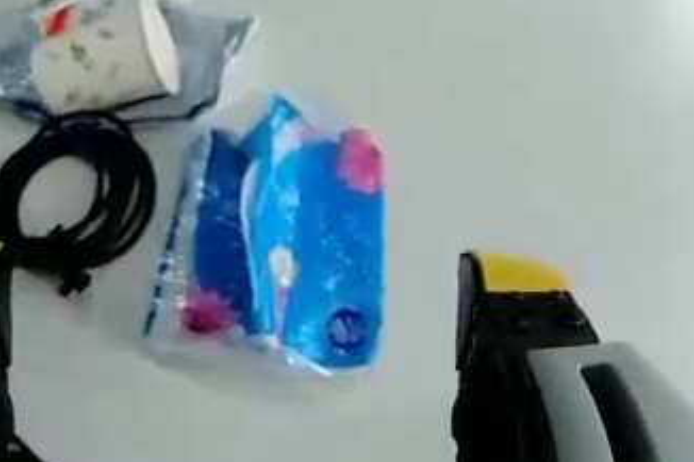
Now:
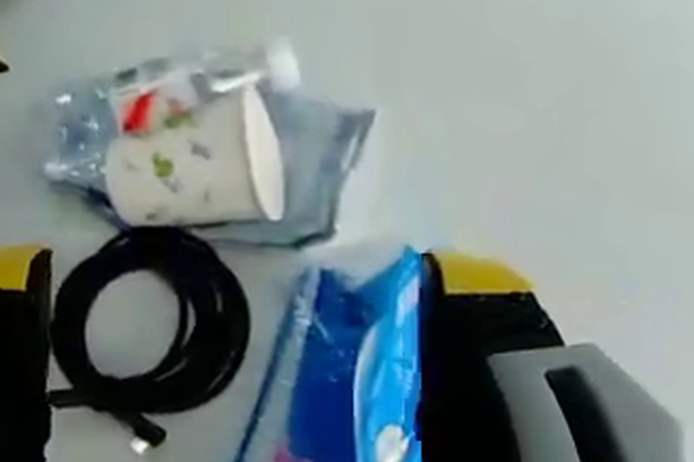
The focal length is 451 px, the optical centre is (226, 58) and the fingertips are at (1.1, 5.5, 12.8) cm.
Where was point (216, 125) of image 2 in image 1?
[120, 17]
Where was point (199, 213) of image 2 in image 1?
[109, 90]
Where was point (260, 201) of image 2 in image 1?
[158, 73]
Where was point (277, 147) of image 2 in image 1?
[171, 39]
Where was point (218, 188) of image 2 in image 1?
[123, 63]
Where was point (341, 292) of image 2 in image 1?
[229, 148]
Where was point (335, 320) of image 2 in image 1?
[227, 170]
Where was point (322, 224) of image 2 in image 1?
[210, 94]
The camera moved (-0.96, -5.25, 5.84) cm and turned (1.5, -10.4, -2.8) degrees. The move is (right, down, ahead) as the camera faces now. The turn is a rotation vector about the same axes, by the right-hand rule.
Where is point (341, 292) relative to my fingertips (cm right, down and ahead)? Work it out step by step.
Match in image 1: (229, 148)
Lens distortion: too large to triangulate
Estimated depth ~ 18.7 cm
Right of the camera ~ 5.4 cm
Down from the camera ~ 11.1 cm
From the fingertips = (right, down, depth) - fingertips = (5.4, 11.1, 18.7) - (1.1, 5.5, 12.8) = (4.3, 5.6, 5.9) cm
Is that point where the fingertips would close? no
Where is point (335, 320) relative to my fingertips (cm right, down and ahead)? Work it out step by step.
Match in image 1: (227, 170)
Lens distortion: too large to triangulate
Estimated depth ~ 17.8 cm
Right of the camera ~ 5.0 cm
Down from the camera ~ 12.1 cm
From the fingertips = (right, down, depth) - fingertips = (5.0, 12.1, 17.8) - (1.1, 5.5, 12.8) = (3.9, 6.6, 5.0) cm
Is that point where the fingertips would close? no
